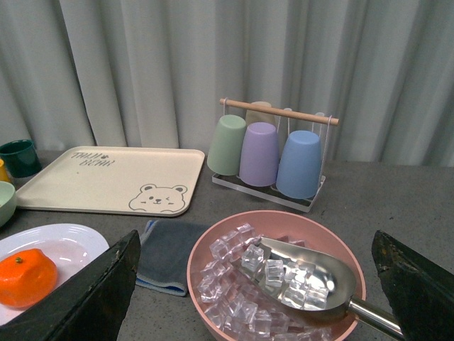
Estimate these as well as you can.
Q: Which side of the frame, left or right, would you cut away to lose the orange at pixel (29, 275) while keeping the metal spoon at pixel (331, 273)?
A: Left.
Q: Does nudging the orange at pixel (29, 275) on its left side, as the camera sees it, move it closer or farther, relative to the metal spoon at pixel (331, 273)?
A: Closer.
